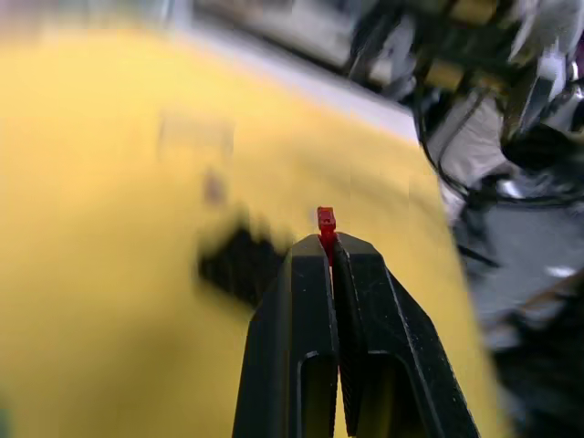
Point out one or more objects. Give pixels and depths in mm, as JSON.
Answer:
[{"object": "red fuse", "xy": [327, 222], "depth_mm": 101}]

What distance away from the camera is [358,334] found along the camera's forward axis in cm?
6.2

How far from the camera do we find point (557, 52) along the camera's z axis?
0.600 ft

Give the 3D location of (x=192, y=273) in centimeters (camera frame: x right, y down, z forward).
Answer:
(-6.2, 3.4, 22.3)

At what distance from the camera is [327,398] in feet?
0.20

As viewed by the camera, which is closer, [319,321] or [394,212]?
[319,321]

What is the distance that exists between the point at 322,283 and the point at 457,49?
186 mm

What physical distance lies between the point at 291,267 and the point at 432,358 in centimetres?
3.1

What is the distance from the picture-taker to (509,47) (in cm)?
18.7

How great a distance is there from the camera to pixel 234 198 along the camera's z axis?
29.6 cm

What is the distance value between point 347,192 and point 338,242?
0.28m

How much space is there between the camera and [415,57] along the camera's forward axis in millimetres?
213

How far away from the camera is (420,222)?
14.28 inches

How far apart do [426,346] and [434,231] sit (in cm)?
32.0

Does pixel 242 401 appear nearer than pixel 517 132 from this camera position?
Yes

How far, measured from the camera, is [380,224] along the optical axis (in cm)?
33.4

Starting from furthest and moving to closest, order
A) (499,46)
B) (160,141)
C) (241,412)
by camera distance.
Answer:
1. (160,141)
2. (499,46)
3. (241,412)

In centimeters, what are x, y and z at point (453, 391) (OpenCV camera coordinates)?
(2.5, 2.7, 5.6)
